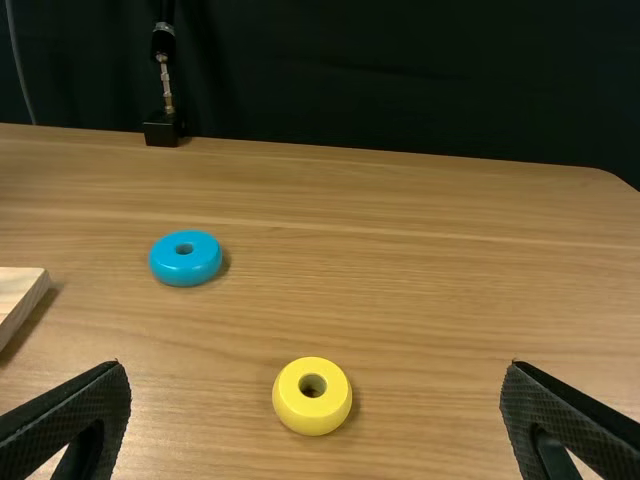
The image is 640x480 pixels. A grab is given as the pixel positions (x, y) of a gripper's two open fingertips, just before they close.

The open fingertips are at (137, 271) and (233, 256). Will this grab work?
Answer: Yes

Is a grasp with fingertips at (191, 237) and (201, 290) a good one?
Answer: Yes

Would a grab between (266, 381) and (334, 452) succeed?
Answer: Yes

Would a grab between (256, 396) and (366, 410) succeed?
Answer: Yes

